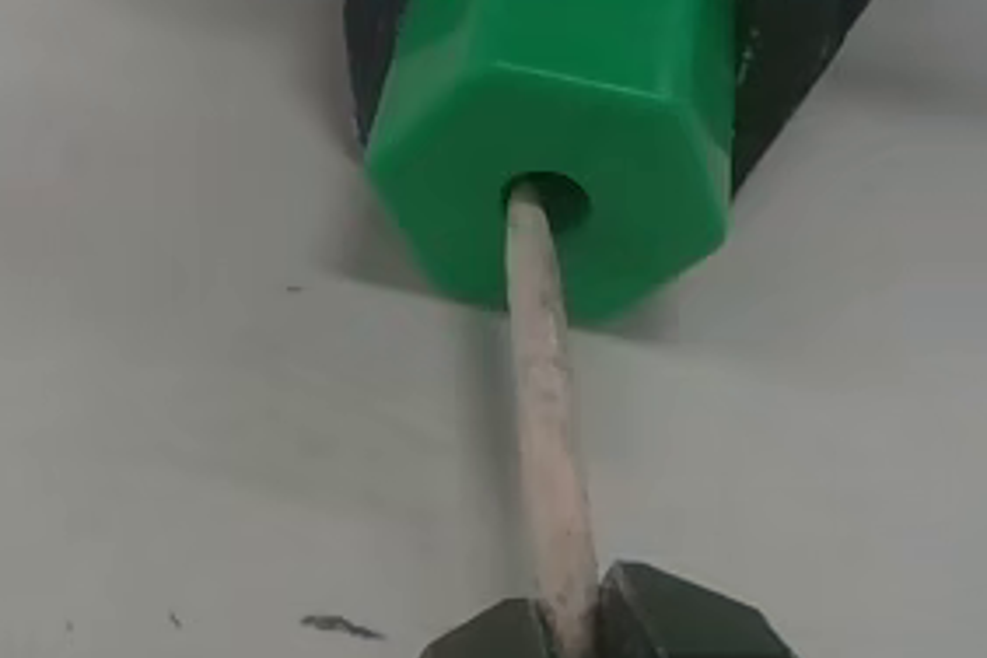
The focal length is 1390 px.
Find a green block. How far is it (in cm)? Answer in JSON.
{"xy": [568, 26], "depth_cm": 11.0}
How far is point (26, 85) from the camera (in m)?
0.139
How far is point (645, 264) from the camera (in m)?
0.120
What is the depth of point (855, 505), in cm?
12.5
